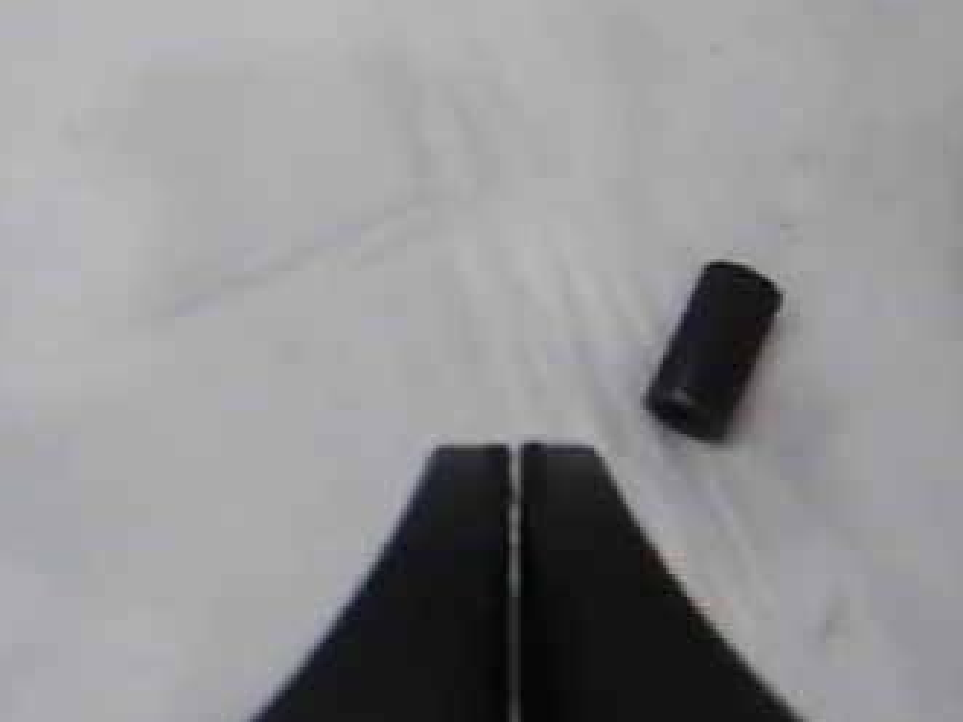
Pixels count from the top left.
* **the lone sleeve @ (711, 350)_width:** 1.7 centimeters
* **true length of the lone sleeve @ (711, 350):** 3.6 centimeters
